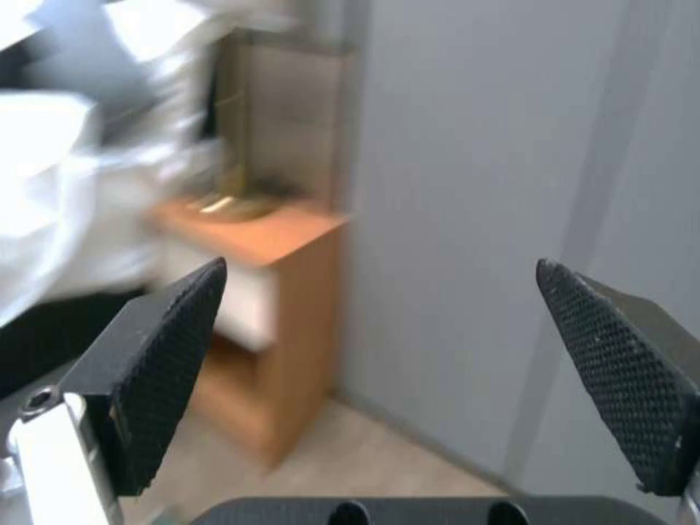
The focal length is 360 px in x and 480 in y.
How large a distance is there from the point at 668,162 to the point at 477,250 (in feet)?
1.148

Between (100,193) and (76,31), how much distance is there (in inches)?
12.40

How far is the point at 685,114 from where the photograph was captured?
0.597m

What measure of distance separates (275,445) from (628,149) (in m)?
0.920

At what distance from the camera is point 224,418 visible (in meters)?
0.938

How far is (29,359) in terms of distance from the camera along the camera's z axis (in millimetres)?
741

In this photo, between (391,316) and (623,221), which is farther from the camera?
(391,316)

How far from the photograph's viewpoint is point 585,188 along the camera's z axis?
68.1 cm

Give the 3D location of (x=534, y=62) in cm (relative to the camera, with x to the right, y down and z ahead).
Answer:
(35.7, -29.2, 67.0)

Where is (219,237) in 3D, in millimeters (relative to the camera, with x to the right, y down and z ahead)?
(-292, -46, 798)

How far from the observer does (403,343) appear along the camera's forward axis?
0.925 m

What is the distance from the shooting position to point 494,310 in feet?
2.647

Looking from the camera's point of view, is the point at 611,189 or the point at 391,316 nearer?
the point at 611,189

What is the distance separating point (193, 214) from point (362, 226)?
41.4 cm

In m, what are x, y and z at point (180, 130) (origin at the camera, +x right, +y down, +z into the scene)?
(-0.434, -0.259, 0.908)

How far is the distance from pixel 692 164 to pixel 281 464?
3.242ft

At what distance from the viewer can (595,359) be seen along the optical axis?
0.093 metres

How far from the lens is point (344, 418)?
1.069 meters

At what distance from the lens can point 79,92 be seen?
2.589 ft

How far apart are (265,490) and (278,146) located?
66.0 centimetres

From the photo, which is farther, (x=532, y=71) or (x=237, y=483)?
(x=237, y=483)
